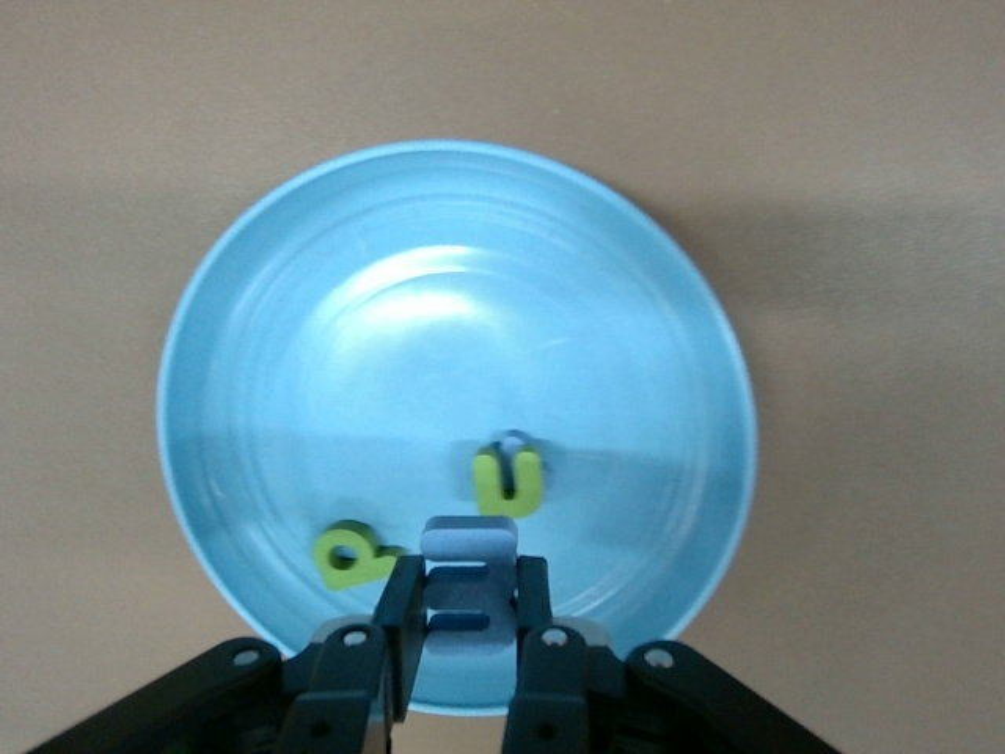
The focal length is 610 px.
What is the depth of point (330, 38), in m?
0.200
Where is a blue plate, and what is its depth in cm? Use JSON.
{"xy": [424, 299], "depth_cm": 21.2}
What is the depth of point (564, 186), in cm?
18.1
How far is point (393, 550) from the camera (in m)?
0.233
